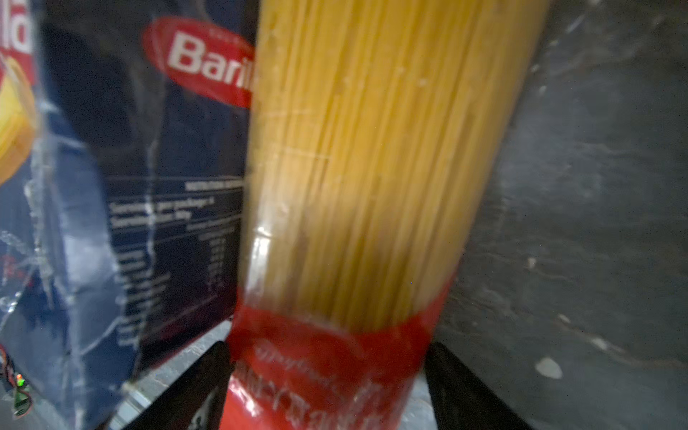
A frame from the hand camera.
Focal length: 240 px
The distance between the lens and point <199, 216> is 2.6 inches.
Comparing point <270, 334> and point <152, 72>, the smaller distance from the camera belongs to point <152, 72>.
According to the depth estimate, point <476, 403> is 2.8 inches from the camera.
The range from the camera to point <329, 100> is 2.5 inches.
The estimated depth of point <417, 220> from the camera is 2.7 inches.
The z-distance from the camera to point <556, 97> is 2.9 inches.
